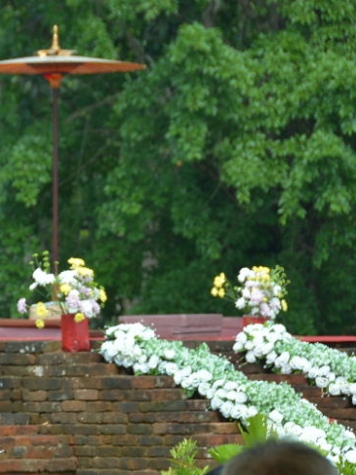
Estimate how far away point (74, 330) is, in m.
20.891
